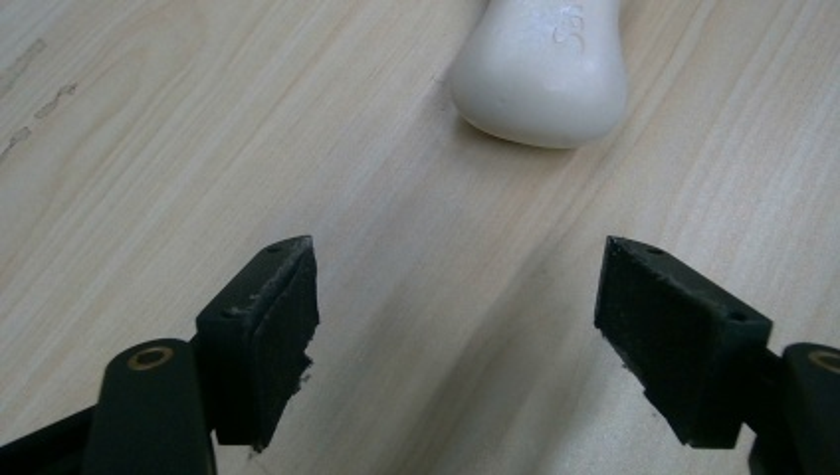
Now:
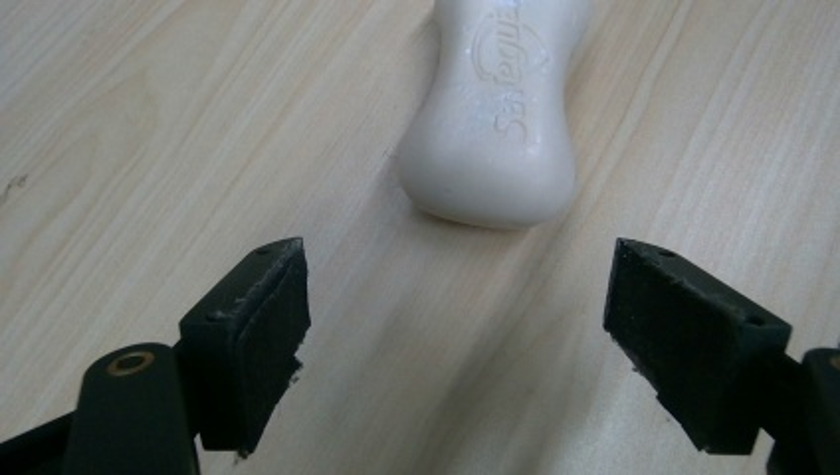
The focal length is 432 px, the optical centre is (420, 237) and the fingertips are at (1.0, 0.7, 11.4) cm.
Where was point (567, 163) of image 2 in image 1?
[621, 81]
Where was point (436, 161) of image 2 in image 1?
[492, 69]
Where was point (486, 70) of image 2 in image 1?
out of view
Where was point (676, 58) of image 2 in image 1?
out of view
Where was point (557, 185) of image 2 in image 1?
[611, 100]
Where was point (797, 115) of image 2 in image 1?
out of view
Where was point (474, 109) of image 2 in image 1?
[533, 20]
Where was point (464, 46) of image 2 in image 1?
out of view
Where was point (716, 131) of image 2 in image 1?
[765, 72]
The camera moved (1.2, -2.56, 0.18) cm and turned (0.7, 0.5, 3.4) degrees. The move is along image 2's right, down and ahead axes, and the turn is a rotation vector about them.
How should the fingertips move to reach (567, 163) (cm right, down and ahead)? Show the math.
Match in image 1: (621, 81)
Lens distortion: small
Without the rotation = (621, 81) rotated by (-0.7, -0.5, -3.4) degrees = (606, 76)
Parallax in y = 76 − 163 = -87 px
Pixels from centre = 76 − 237 = -161 px
Depth = (focal length × move down − pixels from centre × move ahead) / parallax = (432 × (-2.56) − (-161) × 0.18) / (-87) = (-1105.92 − (-28.98)) / (-87) = -1076.94 / (-87) = 12.4 cm
Right of the camera = (x − centre x) × depth / focal length = (567 − 420) × 12.4 / 432 = 4.2 cm
Down from the camera = (y − centre y) × depth / focal length = (163 − 237) × 12.4 / 432 = -2.1 cm
Offset = (right, down, depth) − fingertips = (4.2, -2.1, 12.4) − (1.0, 0.7, 11.4) = (3.2, -2.8, 1.0) cm
Between the fingers? no
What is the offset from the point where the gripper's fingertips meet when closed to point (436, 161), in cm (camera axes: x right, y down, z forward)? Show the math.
Match in image 1: (492, 69)
Lens distortion: small
Without the rotation = (492, 69) rotated by (-0.7, -0.5, -3.4) degrees = (478, 71)
Parallax in y = 71 − 161 = -90 px
Pixels from centre = 71 − 237 = -166 px
Depth = (focal length × move down − pixels from centre × move ahead) / parallax = (432 × (-2.56) − (-166) × 0.18) / (-90) = (-1105.92 − (-29.88)) / (-90) = -1076.04 / (-90) = 12.0 cm
Right of the camera = (x − centre x) × depth / focal length = (436 − 420) × 12.0 / 432 = 0.4 cm
Down from the camera = (y − centre y) × depth / focal length = (161 − 237) × 12.0 / 432 = -2.1 cm
Offset = (right, down, depth) − fingertips = (0.4, -2.1, 12.0) − (1.0, 0.7, 11.4) = (-0.6, -2.8, 0.6) cm
Between the fingers? no
